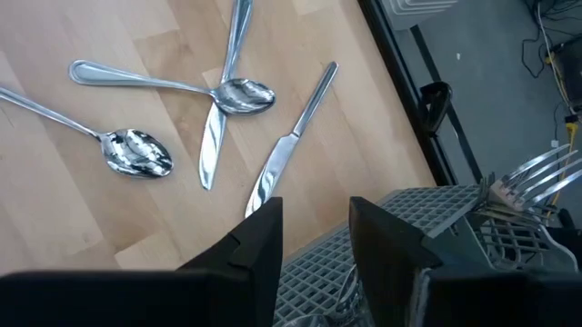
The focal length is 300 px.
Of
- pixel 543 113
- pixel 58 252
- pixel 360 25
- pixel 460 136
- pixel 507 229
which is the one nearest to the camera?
pixel 58 252

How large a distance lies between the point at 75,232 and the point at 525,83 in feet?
8.799

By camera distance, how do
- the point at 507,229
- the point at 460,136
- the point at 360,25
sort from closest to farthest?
the point at 507,229
the point at 360,25
the point at 460,136

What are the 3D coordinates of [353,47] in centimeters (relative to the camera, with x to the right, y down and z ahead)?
(8.3, -14.8, 38.4)

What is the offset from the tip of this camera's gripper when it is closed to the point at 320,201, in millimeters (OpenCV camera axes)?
(25, 27, 229)

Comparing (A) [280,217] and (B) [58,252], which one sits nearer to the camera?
(A) [280,217]

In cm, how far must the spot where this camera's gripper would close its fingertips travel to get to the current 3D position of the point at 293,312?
13.2

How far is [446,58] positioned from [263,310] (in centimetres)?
205.0

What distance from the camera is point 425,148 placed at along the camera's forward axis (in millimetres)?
410

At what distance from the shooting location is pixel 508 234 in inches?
11.02

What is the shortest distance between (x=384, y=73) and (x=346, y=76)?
0.215 ft

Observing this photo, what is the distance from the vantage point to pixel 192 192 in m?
0.281

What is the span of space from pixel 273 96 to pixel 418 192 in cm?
19.7

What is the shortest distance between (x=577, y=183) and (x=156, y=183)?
117.46 inches

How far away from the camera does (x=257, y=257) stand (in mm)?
63

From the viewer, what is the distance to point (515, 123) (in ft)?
6.479

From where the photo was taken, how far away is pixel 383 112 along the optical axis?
1.289 feet

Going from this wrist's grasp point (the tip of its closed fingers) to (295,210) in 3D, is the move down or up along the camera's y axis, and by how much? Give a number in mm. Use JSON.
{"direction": "down", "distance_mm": 35}

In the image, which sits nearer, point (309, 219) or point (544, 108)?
point (309, 219)

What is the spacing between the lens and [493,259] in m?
0.297

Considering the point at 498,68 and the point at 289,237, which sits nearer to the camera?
the point at 289,237

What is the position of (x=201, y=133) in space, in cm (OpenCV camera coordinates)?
(-8.7, -2.8, 29.1)

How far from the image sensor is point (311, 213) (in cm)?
33.1

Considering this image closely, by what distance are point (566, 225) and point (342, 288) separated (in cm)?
262.2

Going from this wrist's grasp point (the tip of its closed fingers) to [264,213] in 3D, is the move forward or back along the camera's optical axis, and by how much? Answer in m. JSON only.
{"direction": "back", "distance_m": 0.021}

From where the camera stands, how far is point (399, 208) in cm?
31.2

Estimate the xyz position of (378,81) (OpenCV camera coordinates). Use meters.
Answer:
(0.119, -0.107, 0.395)
